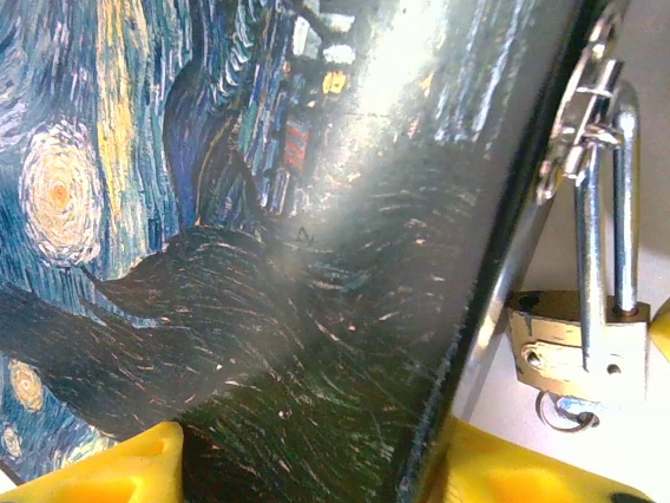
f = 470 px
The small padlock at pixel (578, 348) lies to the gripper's right.
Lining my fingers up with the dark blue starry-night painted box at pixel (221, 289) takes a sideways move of 1.6 centimetres to the left.
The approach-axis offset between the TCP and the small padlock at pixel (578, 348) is 1.4 centimetres.
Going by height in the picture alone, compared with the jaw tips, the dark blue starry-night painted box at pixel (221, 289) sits higher.
